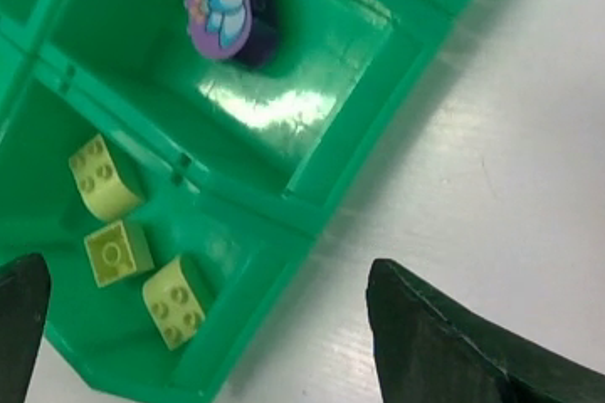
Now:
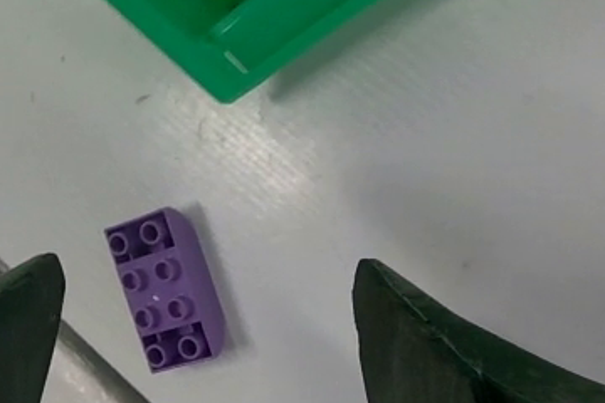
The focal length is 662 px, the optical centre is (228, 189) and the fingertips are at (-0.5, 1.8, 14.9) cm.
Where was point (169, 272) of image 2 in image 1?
out of view
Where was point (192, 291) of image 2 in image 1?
out of view
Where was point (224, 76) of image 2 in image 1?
[190, 401]
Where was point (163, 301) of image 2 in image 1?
out of view
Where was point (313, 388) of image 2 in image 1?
out of view
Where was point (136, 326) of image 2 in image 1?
out of view
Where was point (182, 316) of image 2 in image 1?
out of view
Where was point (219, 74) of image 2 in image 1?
[187, 402]
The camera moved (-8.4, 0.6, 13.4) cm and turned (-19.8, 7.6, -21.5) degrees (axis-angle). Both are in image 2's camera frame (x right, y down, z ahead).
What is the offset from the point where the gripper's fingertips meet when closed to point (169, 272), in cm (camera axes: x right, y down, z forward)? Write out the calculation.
In image 1: out of view, so can't triangulate
Estimated depth: about 26.9 cm
Right of the camera = (x - centre x) * depth / focal length = (169 - 228) * 26.9 / 662 = -2.4 cm
Down from the camera = (y - centre y) * depth / focal length = (272 - 189) * 26.9 / 662 = 3.4 cm
Offset = (right, down, depth) - fingertips = (-2.4, 3.4, 26.9) - (-0.5, 1.8, 14.9) = (-1.9, 1.6, 12.0) cm
Is that point where the fingertips would close? no
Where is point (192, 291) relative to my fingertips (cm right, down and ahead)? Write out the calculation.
In image 1: out of view, so can't triangulate
Estimated depth: about 26.6 cm
Right of the camera = (x - centre x) * depth / focal length = (192 - 228) * 26.6 / 662 = -1.4 cm
Down from the camera = (y - centre y) * depth / focal length = (291 - 189) * 26.6 / 662 = 4.1 cm
Offset = (right, down, depth) - fingertips = (-1.4, 4.1, 26.6) - (-0.5, 1.8, 14.9) = (-0.9, 2.3, 11.7) cm
Is that point where the fingertips would close? no
